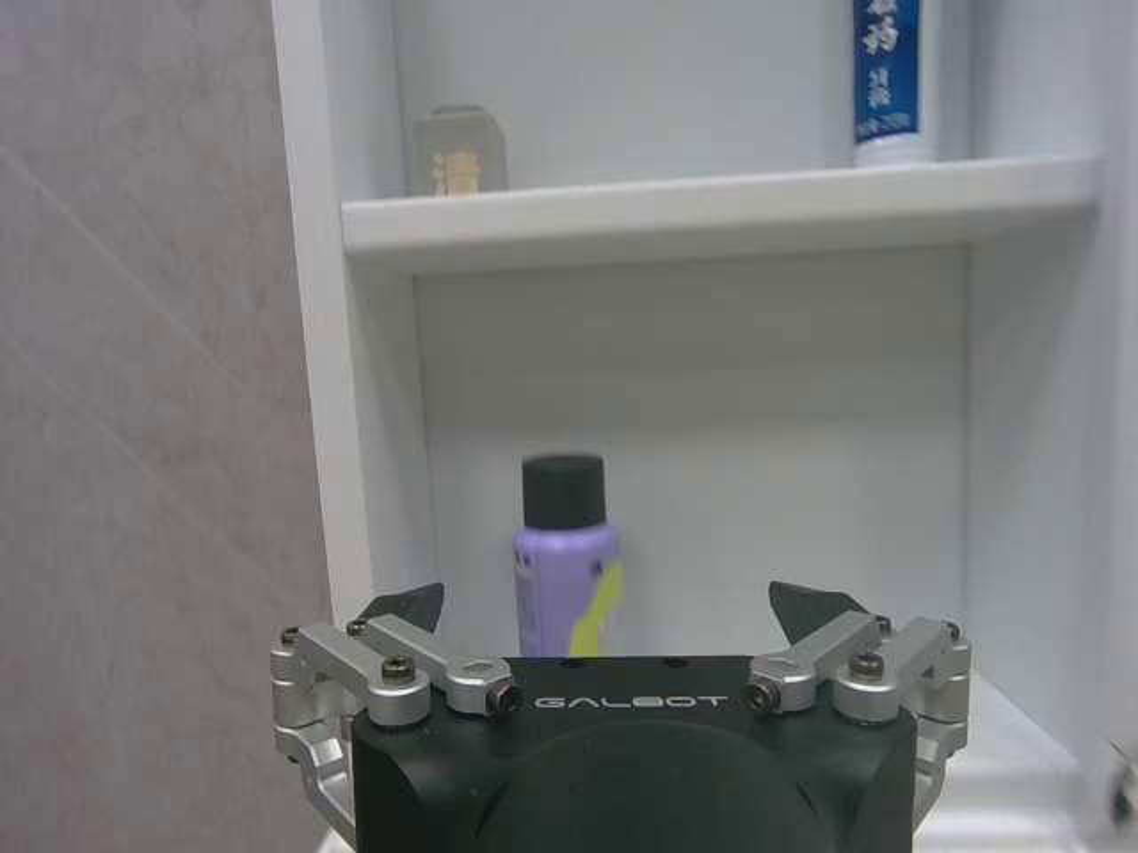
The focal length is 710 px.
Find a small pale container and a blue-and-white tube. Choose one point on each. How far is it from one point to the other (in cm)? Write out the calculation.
Small pale container: at (459, 150), depth ≈ 27.5 cm
Blue-and-white tube: at (888, 80), depth ≈ 28.7 cm
Offset across the image ≈ 17.7 cm
Depth offset = 28.7 - 27.5 = 1.2 cm
Distance = sqrt(offset across the image^2 + depth offset^2) = sqrt(17.7^2 + 1.2^2) = 17.7 cm
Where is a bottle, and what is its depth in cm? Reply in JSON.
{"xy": [566, 557], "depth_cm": 27.2}
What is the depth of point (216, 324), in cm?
36.3
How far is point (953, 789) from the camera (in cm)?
26.0
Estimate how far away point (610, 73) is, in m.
0.32
